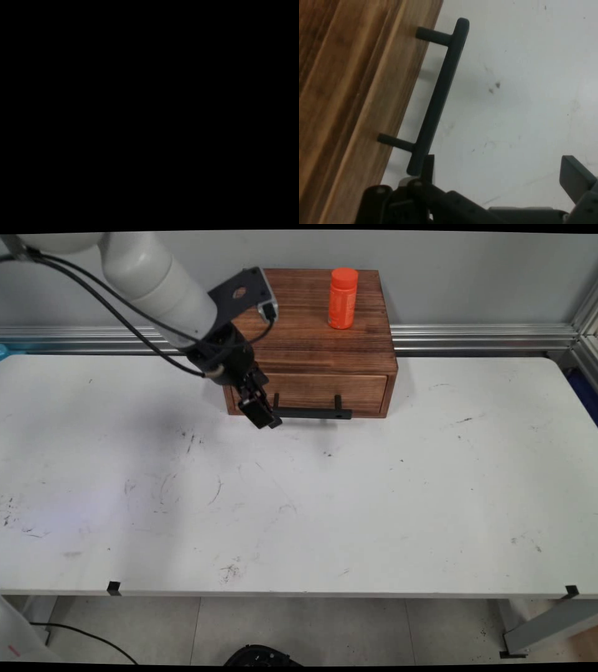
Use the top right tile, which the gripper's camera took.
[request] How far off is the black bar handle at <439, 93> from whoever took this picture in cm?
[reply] 29.7 centimetres
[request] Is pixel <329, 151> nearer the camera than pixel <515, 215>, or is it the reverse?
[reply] Pixel <515, 215>
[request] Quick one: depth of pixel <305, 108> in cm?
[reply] 23.7 centimetres
